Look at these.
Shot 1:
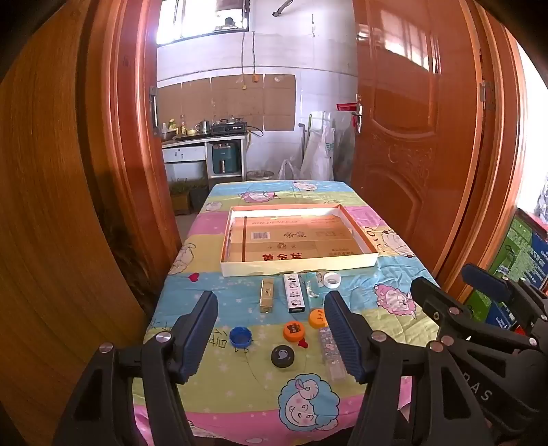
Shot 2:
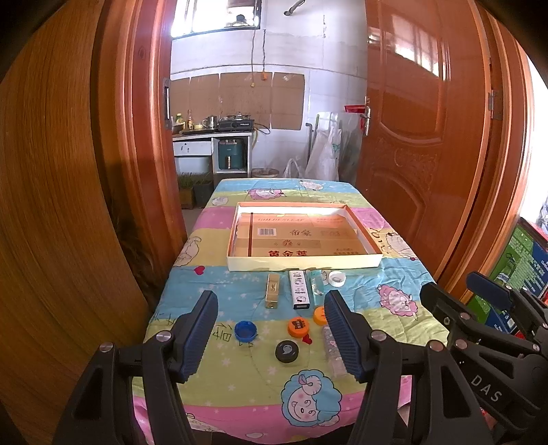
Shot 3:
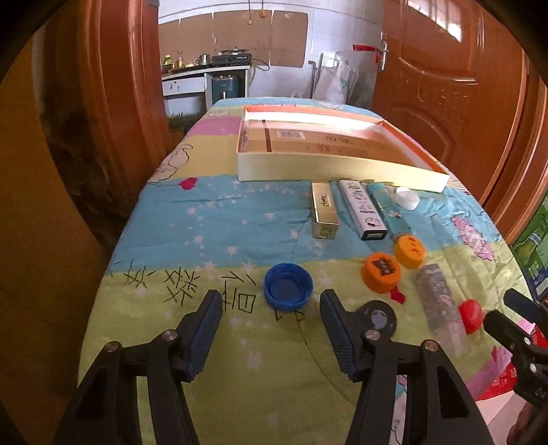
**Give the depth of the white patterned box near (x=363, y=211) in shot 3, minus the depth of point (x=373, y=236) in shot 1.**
-30.2 cm.

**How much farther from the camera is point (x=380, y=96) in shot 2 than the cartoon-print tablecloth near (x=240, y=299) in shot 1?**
48.7 cm.

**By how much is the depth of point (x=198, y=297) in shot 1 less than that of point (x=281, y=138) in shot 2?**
175.4 cm.

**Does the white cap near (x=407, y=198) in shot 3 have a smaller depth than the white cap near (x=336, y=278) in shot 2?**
Yes.

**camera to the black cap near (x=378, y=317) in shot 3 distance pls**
11.2 cm.

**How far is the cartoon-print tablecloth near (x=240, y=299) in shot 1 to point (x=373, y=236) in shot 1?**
35.5 cm.

